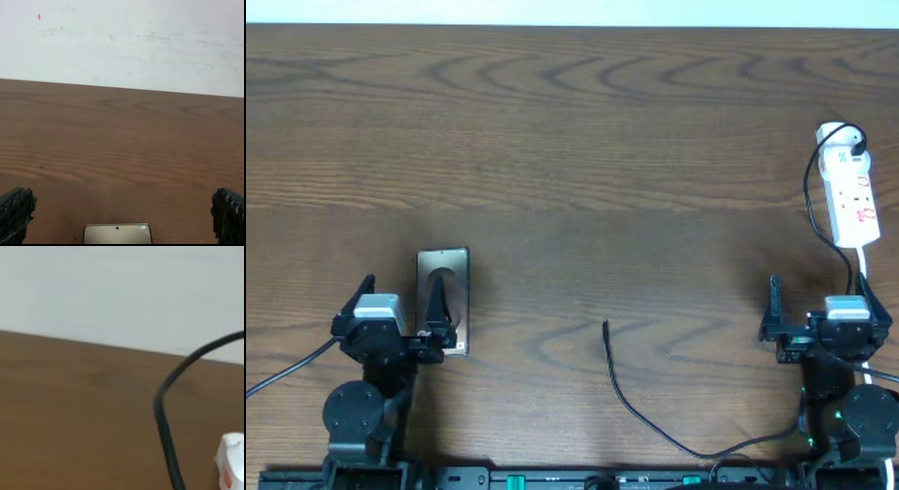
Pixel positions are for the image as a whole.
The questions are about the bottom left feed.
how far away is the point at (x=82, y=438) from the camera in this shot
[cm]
43.7 cm.
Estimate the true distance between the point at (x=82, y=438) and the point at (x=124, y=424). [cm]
4.8 cm.
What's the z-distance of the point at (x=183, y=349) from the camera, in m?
0.631 m.
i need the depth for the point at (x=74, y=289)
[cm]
60.0 cm.
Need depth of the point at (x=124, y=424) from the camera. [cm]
46.9 cm.
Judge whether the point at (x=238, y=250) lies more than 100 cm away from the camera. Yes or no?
No.
